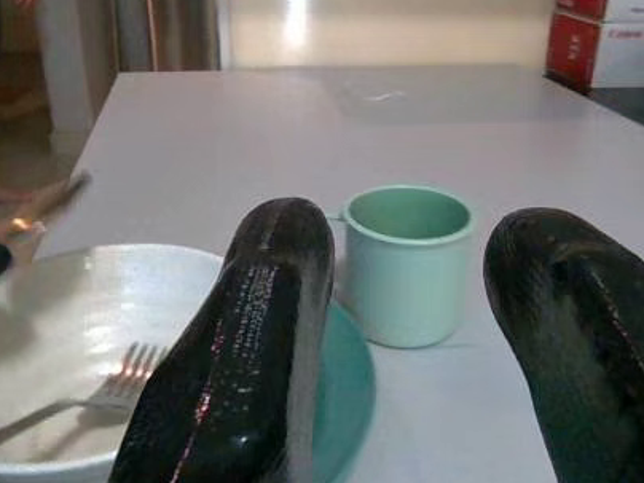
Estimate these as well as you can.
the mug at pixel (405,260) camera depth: 14 inches.
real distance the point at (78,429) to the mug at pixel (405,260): 7 inches.
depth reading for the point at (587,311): 3 inches.
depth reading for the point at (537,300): 3 inches.
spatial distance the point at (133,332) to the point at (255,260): 11 inches.
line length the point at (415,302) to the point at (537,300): 11 inches.
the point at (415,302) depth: 14 inches.
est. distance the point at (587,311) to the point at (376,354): 12 inches.
